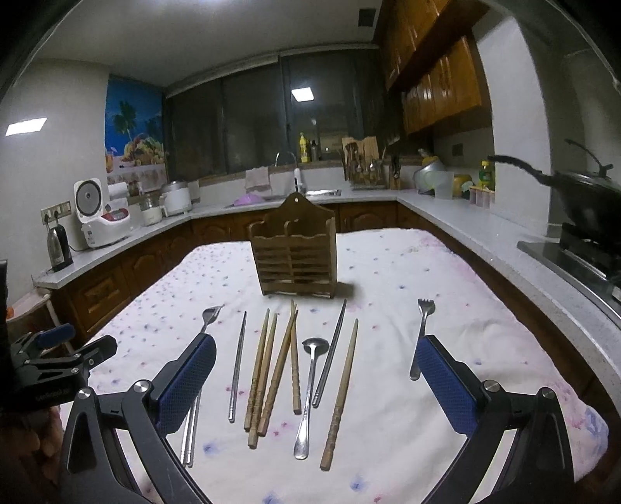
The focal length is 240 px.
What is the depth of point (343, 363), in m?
0.278
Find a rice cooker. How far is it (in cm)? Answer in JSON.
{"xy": [175, 193], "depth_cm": 165.2}
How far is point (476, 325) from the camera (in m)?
0.292
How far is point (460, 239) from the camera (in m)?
0.566
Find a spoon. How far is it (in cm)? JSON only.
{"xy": [315, 347], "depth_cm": 31.1}
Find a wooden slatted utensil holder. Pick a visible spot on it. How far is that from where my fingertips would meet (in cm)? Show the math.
Where the fingertips would meet: pixel (317, 332), depth: about 12.9 cm
Wooden slatted utensil holder: pixel (294, 244), depth: about 40.9 cm
Forward = object depth - fingertip depth = 40.9 - 12.9 = 28.0 cm
Right of the fingertips: about -3.7 cm
Down from the fingertips: about -7.5 cm
Distance = sqrt(forward^2 + right^2 + down^2) = sqrt(28.0^2 + (-3.7)^2 + (-7.5)^2) = 29.2 cm
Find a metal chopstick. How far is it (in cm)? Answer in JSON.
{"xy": [339, 324], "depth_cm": 35.4}
